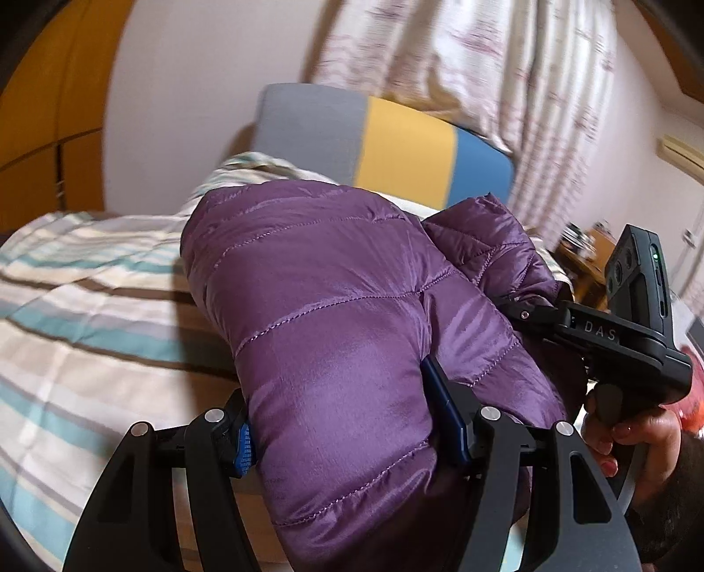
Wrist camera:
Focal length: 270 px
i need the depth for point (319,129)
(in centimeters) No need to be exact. roughly 79 centimeters
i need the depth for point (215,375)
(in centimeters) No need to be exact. roughly 18 centimeters
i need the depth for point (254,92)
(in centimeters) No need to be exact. roughly 89 centimeters
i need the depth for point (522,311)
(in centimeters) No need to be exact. roughly 16 centimeters
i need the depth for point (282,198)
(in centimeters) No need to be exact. roughly 16 centimeters
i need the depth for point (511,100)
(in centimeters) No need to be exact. roughly 86 centimeters
